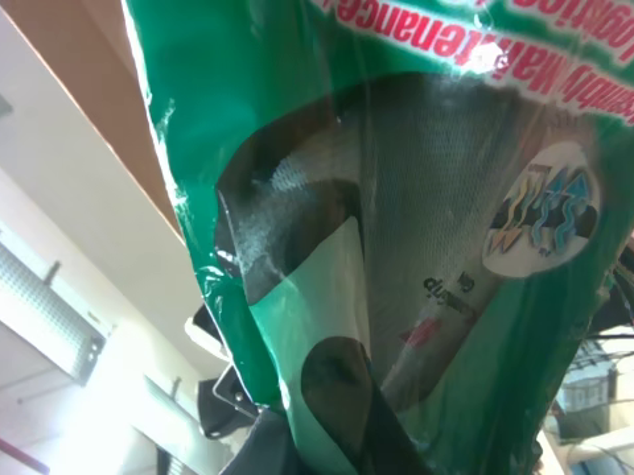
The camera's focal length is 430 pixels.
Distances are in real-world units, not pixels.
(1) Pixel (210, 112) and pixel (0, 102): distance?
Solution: 2.73 metres
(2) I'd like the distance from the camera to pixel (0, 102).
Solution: 2.20 metres
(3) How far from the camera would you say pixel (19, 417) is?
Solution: 2.07 metres
